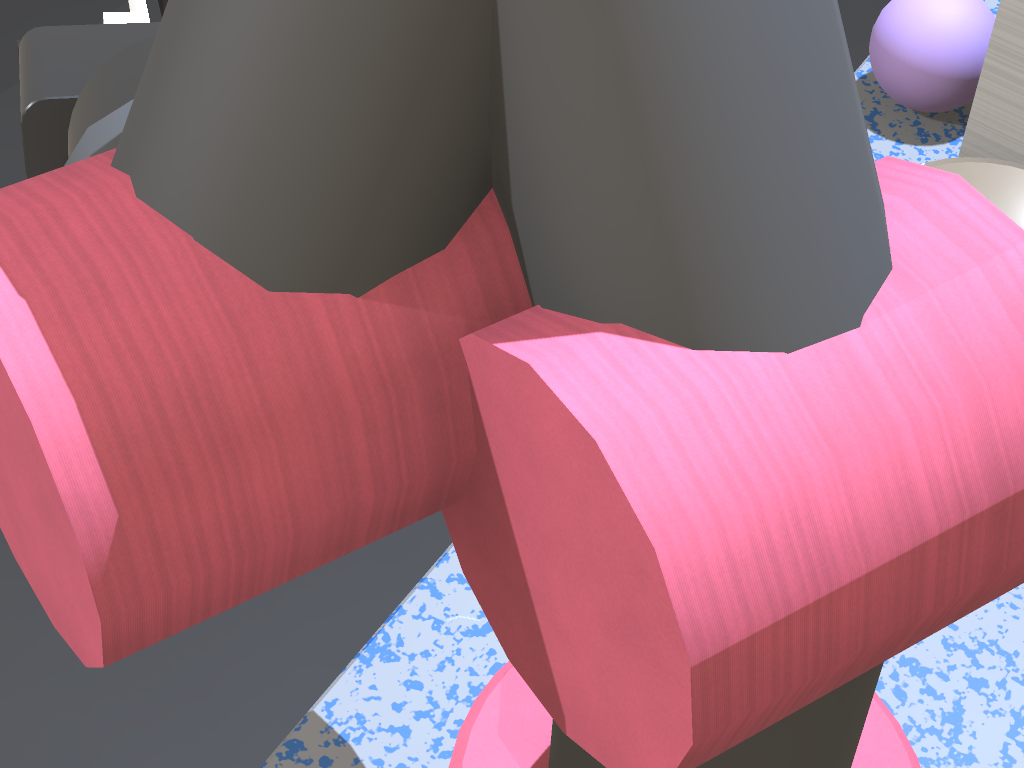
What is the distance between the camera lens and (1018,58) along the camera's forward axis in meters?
0.718

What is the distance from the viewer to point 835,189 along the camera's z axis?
0.379 metres

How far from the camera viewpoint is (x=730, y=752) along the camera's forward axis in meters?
0.443

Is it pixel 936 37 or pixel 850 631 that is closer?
pixel 850 631

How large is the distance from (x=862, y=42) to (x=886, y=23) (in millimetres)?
1323

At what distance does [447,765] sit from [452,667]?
36 millimetres

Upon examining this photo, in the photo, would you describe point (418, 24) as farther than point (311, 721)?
No

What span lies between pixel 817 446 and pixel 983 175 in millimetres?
402

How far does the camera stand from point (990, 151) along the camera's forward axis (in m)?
0.752

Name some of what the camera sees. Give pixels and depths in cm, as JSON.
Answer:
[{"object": "ball", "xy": [930, 51], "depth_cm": 76.5}]

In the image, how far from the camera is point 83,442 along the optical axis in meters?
0.365

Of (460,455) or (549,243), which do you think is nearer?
(549,243)

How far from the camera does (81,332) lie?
1.212 feet

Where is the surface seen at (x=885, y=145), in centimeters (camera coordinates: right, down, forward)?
(15.7, -10.0, 78.7)

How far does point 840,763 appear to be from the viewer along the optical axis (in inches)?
18.59

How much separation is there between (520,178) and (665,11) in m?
0.048

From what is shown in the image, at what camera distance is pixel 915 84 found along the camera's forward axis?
77.4cm

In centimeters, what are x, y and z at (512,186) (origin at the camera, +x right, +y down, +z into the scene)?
(0.0, -4.1, 38.8)
